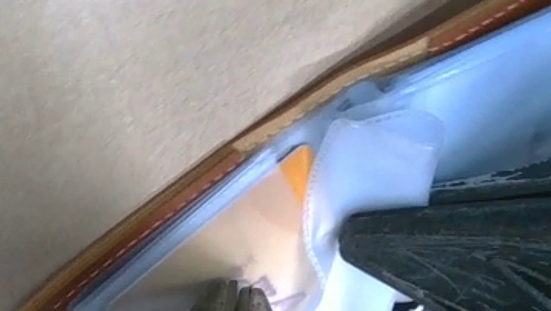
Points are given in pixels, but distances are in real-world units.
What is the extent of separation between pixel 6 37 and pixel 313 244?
9.0 centimetres

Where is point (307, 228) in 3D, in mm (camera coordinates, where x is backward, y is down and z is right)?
(-156, 17, 7)

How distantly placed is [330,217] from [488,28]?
5.4 centimetres

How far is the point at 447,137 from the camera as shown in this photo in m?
0.15

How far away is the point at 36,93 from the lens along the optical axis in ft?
0.33

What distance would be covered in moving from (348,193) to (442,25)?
42 mm

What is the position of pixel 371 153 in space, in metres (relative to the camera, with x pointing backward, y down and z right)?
(-0.143, 0.000, 0.021)

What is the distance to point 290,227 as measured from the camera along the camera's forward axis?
0.501 feet

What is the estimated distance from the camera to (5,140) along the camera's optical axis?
0.10 meters

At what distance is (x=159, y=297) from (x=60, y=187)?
4.0 centimetres

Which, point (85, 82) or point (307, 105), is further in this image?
point (307, 105)

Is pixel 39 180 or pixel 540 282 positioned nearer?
pixel 39 180

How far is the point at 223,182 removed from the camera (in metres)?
0.13

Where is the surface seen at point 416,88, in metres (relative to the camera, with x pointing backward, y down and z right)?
(-0.137, -0.014, 0.029)

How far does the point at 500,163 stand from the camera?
16.2cm

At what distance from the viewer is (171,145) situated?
12.2cm

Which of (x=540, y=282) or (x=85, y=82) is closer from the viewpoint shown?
(x=85, y=82)

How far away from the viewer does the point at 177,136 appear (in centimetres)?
12.1

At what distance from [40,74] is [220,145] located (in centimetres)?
4.1

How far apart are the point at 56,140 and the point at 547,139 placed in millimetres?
116

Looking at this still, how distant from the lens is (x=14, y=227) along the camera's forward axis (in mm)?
112
